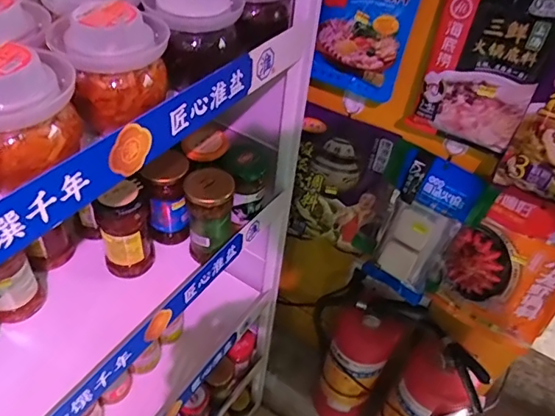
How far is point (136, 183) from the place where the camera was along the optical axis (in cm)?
60.4

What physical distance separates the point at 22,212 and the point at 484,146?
57.4 cm

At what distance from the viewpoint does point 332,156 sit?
0.838 meters

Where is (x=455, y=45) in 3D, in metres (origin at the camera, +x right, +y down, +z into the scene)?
(0.229, -0.209, 0.617)

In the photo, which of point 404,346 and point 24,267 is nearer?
point 24,267

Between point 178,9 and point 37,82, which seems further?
point 178,9

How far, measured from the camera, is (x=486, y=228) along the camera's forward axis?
29.62 inches

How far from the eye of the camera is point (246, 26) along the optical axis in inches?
20.30

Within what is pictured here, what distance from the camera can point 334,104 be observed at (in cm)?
79.7

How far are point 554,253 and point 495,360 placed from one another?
0.232 m

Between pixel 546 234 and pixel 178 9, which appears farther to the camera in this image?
pixel 546 234

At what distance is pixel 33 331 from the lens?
24.31 inches

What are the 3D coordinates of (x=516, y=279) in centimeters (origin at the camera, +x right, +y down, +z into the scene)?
(36.8, 11.0, 73.7)

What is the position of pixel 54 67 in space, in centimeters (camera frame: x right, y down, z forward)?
(-17.0, -10.7, 36.5)

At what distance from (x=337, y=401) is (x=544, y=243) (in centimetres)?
57.0

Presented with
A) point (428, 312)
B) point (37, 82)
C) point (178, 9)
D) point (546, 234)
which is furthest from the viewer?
point (428, 312)

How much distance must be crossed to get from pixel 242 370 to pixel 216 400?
89 mm

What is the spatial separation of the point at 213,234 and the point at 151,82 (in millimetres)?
268

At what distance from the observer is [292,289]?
117.1 centimetres

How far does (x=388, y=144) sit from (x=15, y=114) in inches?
23.25

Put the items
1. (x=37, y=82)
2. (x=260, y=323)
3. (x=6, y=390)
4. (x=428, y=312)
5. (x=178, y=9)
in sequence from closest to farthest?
(x=37, y=82), (x=178, y=9), (x=6, y=390), (x=428, y=312), (x=260, y=323)

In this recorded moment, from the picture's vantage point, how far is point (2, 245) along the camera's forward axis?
1.092 ft

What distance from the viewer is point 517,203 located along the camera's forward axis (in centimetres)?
71.2
